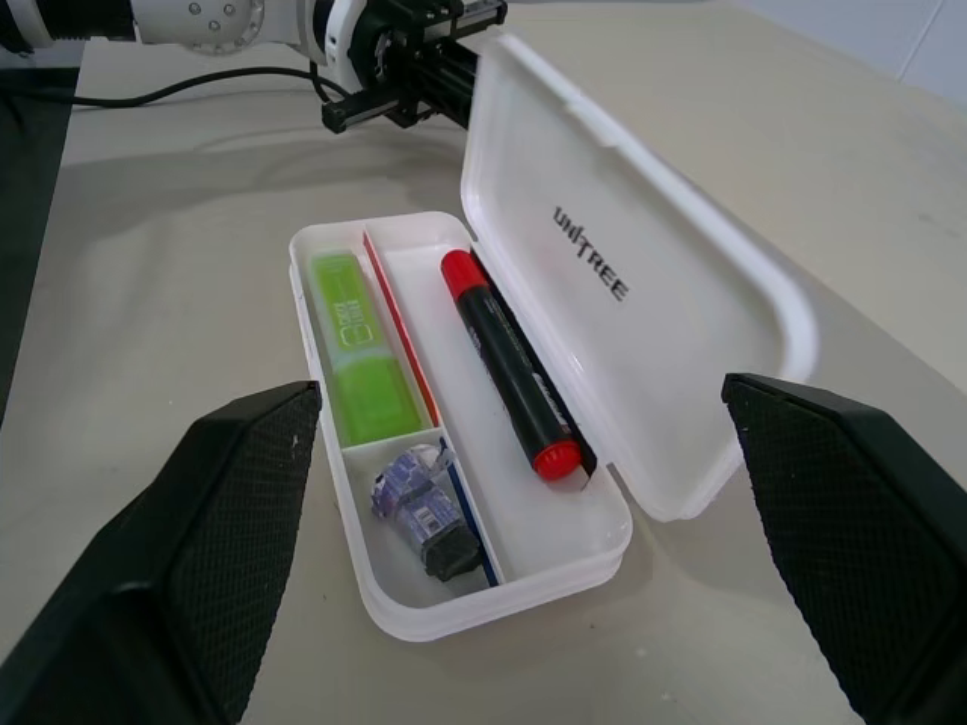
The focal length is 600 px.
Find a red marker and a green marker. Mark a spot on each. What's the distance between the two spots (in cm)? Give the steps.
Red marker: pixel (541, 429), depth ≈ 21.6 cm
Green marker: pixel (370, 396), depth ≈ 22.8 cm
Gap across the image ≈ 6.5 cm
Depth gap = 22.8 − 21.6 = 1.2 cm
Distance = √(gap across the image² + depth gap²) = √(6.5² + 1.2²) = 6.6 cm
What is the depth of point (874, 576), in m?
0.07
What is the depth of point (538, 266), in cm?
25.8
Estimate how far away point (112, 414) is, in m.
0.23
